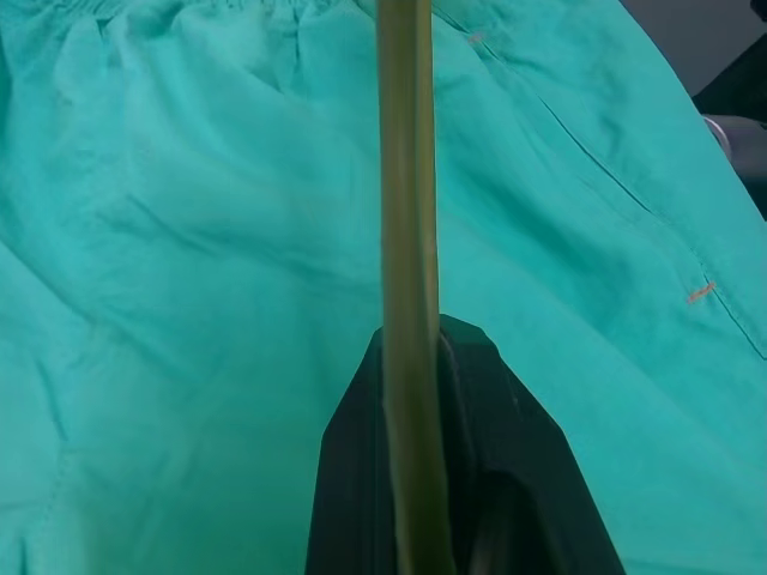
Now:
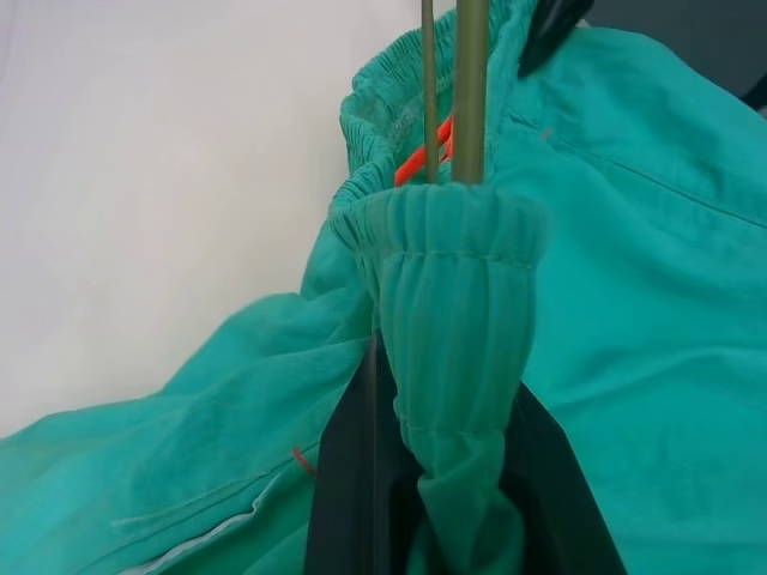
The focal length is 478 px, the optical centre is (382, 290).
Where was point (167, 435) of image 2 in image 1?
out of view
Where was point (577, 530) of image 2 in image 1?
on the gripper
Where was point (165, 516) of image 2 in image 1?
out of view
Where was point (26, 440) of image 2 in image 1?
out of view
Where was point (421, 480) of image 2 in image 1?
moved
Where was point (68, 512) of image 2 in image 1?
out of view
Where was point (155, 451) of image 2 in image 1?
out of view
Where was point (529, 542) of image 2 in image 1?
on the gripper
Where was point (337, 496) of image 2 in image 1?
on the gripper
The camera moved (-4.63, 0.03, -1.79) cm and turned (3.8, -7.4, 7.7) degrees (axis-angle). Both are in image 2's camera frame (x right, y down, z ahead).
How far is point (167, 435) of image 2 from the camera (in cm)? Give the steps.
Match in image 1: out of view, so can't triangulate
Depth ≈ 12.0 cm
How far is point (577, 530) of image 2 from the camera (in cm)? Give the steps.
Match in image 1: it moves with the camera, so can't triangulate
Depth ≈ 5.5 cm
